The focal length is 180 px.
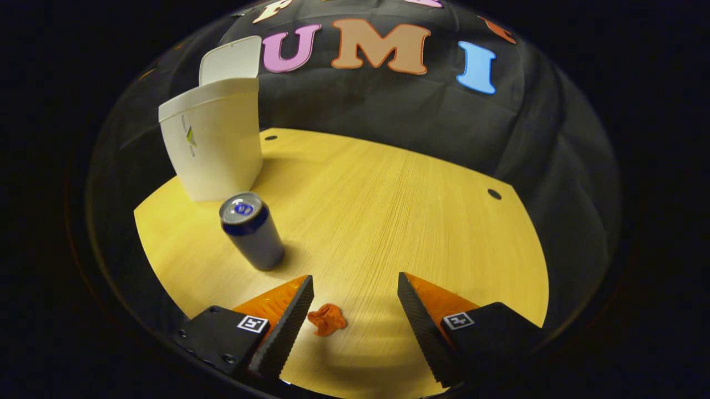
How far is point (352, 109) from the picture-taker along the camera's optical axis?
656 millimetres

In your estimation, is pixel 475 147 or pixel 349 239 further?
pixel 475 147

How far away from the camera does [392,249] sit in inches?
10.80

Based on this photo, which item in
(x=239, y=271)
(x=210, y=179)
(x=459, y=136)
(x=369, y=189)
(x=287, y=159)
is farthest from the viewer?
(x=459, y=136)

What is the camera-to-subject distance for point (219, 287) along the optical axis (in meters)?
0.192

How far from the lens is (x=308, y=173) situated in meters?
0.437

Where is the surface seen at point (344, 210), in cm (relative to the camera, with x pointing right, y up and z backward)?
(-0.9, 1.4, -33.9)

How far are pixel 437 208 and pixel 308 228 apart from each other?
0.900ft

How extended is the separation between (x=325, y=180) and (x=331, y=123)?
50.4 centimetres

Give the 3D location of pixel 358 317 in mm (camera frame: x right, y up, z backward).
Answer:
(10, -137, -188)

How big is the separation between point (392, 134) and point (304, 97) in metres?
0.443

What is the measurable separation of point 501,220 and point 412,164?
334 mm

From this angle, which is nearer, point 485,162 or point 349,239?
point 349,239

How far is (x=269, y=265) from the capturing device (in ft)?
0.724

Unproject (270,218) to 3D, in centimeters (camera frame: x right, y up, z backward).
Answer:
(-8.9, -0.1, -19.5)

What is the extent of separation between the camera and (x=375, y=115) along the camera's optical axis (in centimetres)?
65.5

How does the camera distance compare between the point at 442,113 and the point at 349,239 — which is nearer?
the point at 349,239

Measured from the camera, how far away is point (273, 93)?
61.2 centimetres

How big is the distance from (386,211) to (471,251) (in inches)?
7.38

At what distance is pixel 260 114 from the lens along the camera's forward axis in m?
0.718

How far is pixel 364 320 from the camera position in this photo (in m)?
0.186

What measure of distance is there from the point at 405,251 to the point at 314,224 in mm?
158

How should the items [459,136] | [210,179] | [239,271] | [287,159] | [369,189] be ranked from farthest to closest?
[459,136] → [287,159] → [369,189] → [210,179] → [239,271]
